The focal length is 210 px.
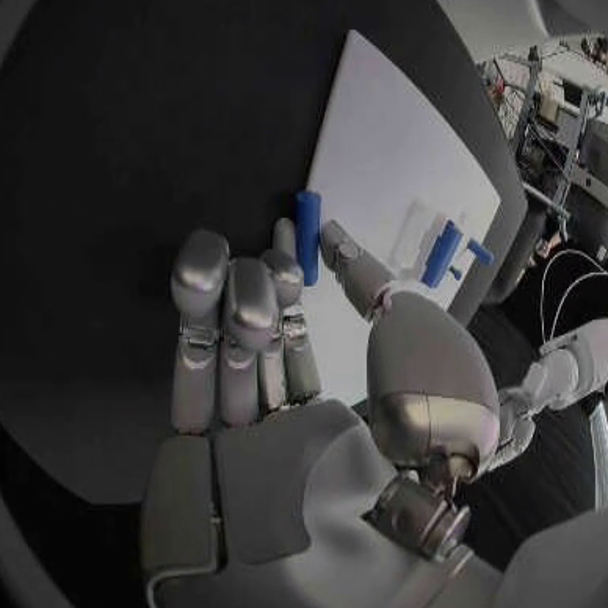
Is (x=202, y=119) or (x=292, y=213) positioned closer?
(x=202, y=119)

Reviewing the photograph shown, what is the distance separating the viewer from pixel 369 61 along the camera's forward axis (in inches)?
3.46

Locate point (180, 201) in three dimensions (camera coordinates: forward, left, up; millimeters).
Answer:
(99, 68, 43)

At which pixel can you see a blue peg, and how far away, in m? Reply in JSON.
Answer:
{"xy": [307, 234], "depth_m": 0.127}

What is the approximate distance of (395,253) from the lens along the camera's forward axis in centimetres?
19.2

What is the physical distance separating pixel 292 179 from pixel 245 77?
55 mm

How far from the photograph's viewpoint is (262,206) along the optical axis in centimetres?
12.2

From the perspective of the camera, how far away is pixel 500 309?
2218 mm

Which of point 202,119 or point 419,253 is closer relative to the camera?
point 202,119

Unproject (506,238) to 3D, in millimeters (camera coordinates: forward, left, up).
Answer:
(412, -583, 137)

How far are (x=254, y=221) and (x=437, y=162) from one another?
0.555ft

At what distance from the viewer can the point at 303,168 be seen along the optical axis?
0.118m

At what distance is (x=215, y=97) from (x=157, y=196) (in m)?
0.051

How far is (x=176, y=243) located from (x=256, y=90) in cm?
8.2

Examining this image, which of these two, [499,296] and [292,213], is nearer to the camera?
[292,213]

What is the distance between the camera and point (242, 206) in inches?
4.58

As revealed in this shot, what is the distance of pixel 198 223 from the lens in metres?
0.110

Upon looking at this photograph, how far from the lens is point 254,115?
9.0 cm
